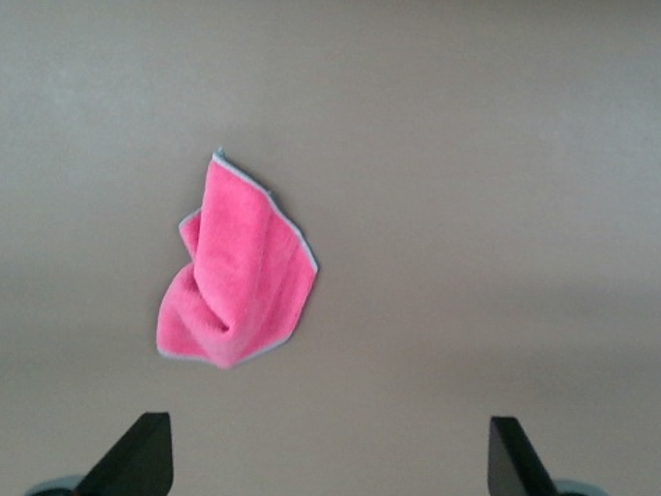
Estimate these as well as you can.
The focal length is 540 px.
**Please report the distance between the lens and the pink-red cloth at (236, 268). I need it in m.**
0.511 meters

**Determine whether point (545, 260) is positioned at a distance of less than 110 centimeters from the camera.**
Yes

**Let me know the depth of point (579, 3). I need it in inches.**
19.7 inches

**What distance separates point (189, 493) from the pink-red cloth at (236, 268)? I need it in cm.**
25.6 centimeters

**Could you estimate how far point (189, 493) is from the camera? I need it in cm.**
58.3 centimeters

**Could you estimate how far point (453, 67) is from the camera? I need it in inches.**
20.3 inches

